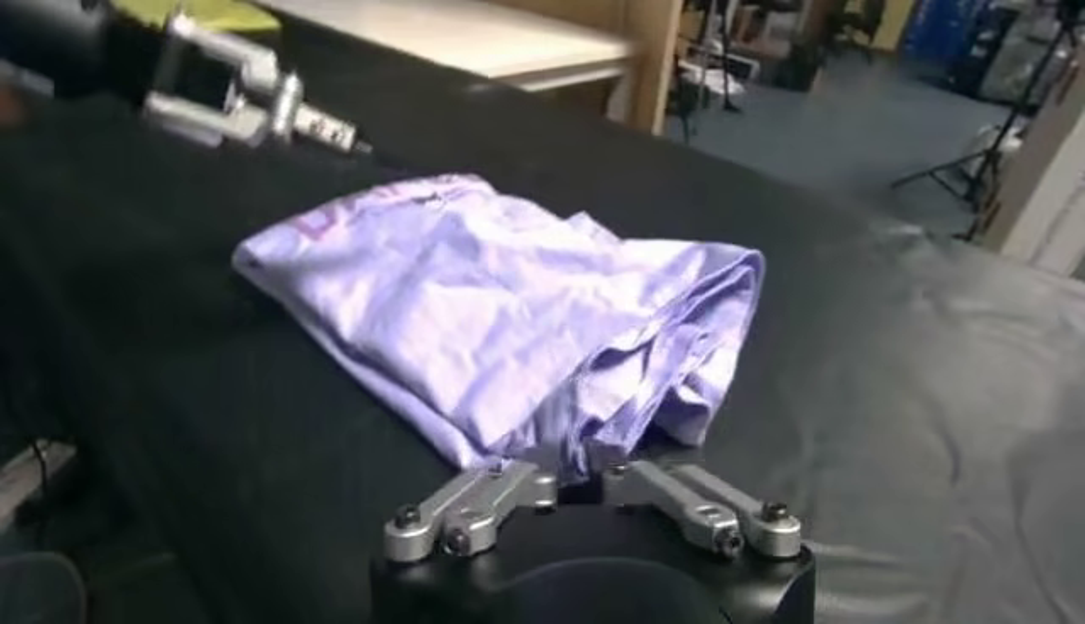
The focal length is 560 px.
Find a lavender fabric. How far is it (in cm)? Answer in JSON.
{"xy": [536, 333], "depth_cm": 28.5}
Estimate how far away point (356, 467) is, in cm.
25.3
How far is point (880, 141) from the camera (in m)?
3.65
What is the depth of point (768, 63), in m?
4.87
